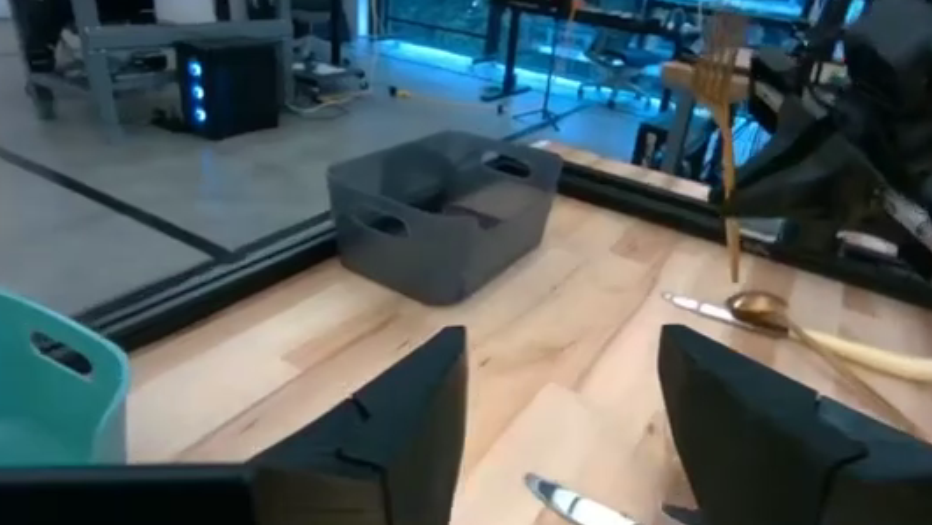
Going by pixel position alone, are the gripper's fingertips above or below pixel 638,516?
The gripper's fingertips appear above pixel 638,516 in the 2D image.
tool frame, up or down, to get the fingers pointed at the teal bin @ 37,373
In gripper coordinates, the vertical direction toward the teal bin @ 37,373 is down.
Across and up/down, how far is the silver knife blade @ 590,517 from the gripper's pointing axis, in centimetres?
The in-plane displacement from the gripper axis to the silver knife blade @ 590,517 amounts to 3 centimetres right and 17 centimetres down.
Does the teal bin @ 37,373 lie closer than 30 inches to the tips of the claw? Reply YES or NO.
YES
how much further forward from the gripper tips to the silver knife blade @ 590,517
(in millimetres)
Looks like 132 millimetres.
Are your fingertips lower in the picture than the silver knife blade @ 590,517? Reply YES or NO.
NO.
